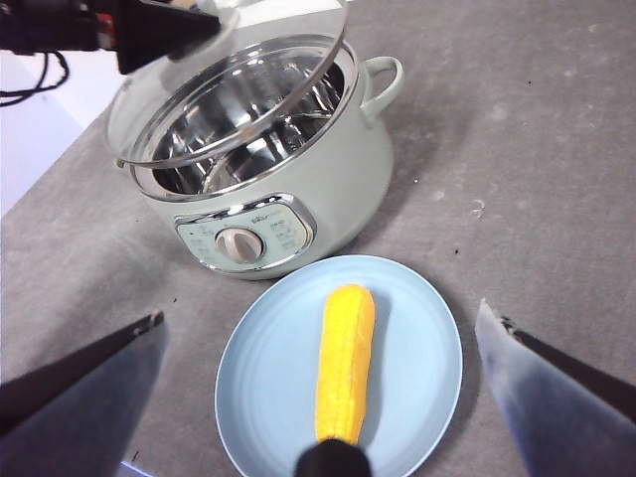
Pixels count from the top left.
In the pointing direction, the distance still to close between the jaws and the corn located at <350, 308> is 20 cm.
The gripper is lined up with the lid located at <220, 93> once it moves 12 cm to the left and 4 cm up.
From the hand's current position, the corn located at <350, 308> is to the right.
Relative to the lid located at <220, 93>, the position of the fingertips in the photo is lower.
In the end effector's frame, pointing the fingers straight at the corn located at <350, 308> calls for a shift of 2 cm to the right and 11 cm down.
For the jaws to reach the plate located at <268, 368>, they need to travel 5 cm to the left, 17 cm down and 21 cm forward.
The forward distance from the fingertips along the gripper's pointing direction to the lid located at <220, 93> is 41 cm.
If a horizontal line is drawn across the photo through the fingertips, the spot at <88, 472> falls below it.
